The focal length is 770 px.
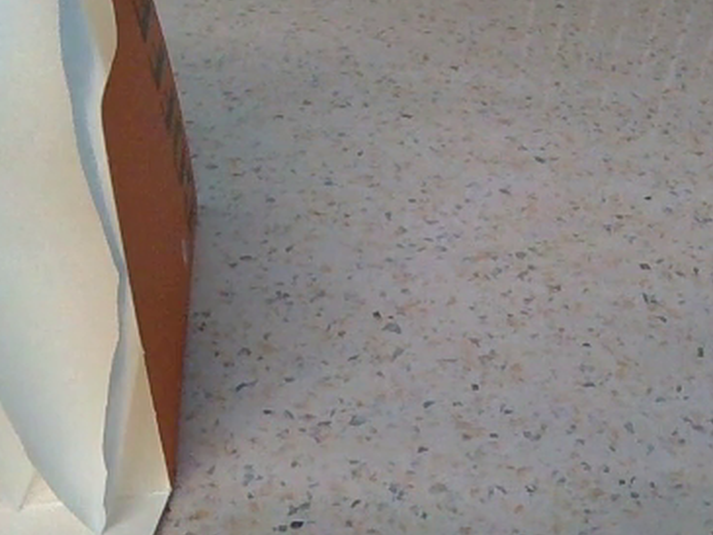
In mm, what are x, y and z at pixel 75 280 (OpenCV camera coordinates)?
(-52, 3, 152)

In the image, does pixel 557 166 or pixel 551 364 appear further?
pixel 557 166

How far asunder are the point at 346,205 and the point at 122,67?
10.7 centimetres

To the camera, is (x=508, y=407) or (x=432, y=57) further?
(x=432, y=57)

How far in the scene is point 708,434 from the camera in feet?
0.654

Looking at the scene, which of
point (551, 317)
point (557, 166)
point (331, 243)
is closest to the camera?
point (551, 317)

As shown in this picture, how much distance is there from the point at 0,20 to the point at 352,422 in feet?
0.388

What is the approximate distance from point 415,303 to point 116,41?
0.109 metres

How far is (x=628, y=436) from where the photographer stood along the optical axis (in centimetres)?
19.9

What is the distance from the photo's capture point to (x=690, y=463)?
0.631 feet

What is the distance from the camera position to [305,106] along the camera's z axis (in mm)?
320

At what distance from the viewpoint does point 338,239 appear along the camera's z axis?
0.260 m

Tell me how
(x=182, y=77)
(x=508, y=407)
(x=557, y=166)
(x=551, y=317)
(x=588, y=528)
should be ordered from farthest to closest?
(x=182, y=77)
(x=557, y=166)
(x=551, y=317)
(x=508, y=407)
(x=588, y=528)

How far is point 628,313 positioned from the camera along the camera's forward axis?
234mm

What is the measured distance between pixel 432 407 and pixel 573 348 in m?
0.049

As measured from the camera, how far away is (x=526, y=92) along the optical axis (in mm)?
332

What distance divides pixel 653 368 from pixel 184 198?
0.150 m

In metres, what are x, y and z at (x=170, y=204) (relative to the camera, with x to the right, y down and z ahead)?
(-0.050, -0.017, 0.221)

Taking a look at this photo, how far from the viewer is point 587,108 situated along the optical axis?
0.324 metres

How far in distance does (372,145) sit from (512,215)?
0.064 metres

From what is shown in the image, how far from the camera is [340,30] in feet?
1.211

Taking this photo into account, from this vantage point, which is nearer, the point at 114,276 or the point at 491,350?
the point at 114,276

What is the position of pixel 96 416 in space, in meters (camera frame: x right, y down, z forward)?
(-0.052, 0.031, 0.162)
